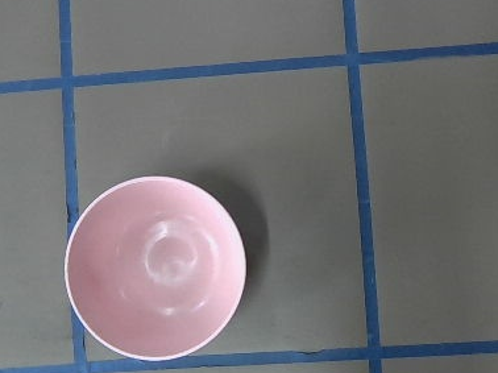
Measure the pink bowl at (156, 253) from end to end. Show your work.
Physical size ≈ 13.4 cm
Edges: (155, 177), (155, 359)
Apparent size = 359 − 177 = 182 px
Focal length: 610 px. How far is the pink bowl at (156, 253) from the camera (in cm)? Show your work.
Distance from the camera = focal length × physical size ÷ apparent size = 610 × 13.4 ÷ 182 = 44.9 cm
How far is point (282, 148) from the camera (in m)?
0.500
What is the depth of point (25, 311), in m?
0.508
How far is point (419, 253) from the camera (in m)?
0.489
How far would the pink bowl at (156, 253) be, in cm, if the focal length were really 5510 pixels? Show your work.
Distance from the camera = focal length × physical size ÷ apparent size = 5510 × 13.4 ÷ 182 = 405.7 cm
